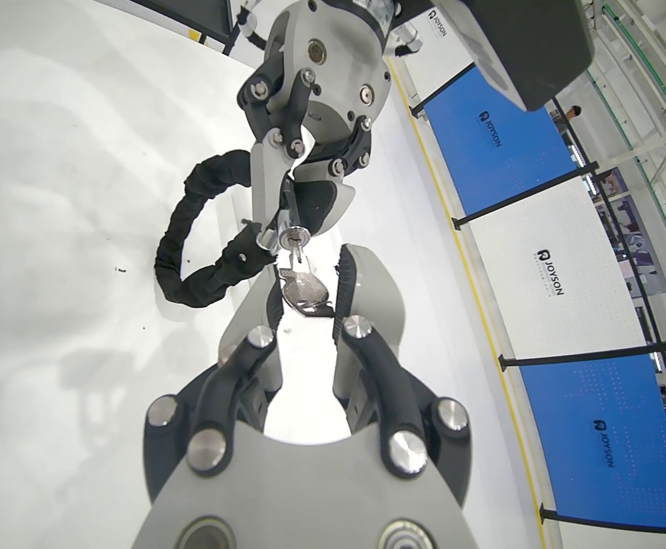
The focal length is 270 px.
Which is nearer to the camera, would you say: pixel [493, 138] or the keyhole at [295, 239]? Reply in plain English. Closer: the keyhole at [295, 239]
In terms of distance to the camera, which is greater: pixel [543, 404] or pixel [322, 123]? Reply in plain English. Pixel [543, 404] is further.
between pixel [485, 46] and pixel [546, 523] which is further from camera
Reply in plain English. I'd go with pixel [546, 523].
